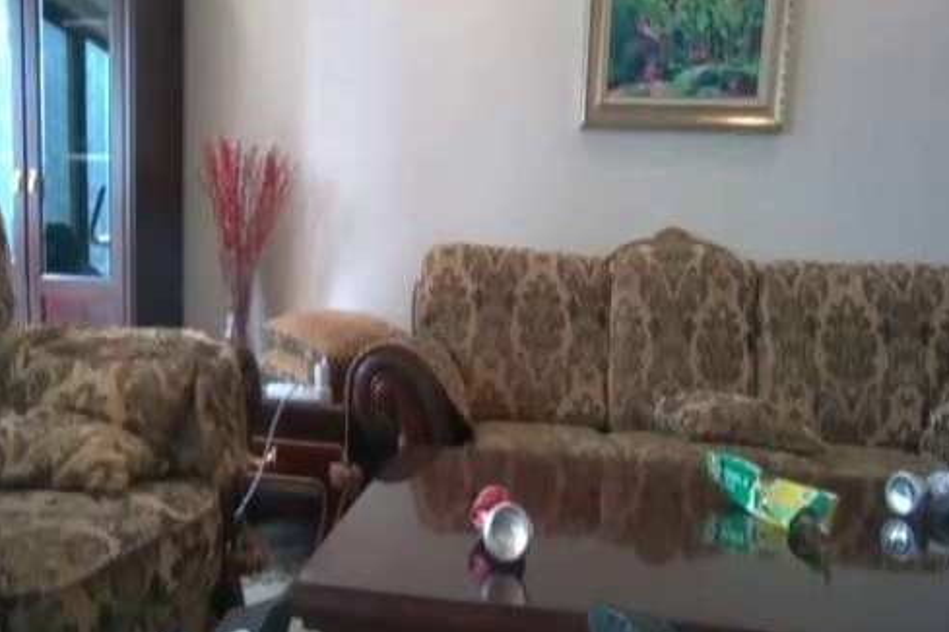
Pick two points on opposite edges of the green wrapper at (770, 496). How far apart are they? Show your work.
True size ≈ 21.9 cm
Edges: (706, 472), (831, 520)
Size in pixels = √((831 − 706)² + (520 − 472)²) = 134 px
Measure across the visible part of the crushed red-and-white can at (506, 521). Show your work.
True size ≈ 5.5 cm
Edges: (481, 533), (525, 512)
Size in pixels = √((525 − 481)² + (533 − 512)²) = 49 px
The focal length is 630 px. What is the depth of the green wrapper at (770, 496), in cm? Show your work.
Distance from the camera = focal length × true size ÷ size in pixels = 630 × 21.9 ÷ 134 = 103.0 cm
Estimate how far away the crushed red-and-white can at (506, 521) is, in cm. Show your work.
Distance from the camera = focal length × true size ÷ size in pixels = 630 × 5.5 ÷ 49 = 70.7 cm
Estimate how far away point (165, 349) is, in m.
1.43
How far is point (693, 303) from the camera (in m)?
2.33
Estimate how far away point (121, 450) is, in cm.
120.0
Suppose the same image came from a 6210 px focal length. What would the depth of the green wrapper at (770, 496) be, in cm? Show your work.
Distance from the camera = focal length × true size ÷ size in pixels = 6210 × 21.9 ÷ 134 = 1014.9 cm
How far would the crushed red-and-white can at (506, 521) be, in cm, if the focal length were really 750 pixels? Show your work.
Distance from the camera = focal length × true size ÷ size in pixels = 750 × 5.5 ÷ 49 = 84.2 cm
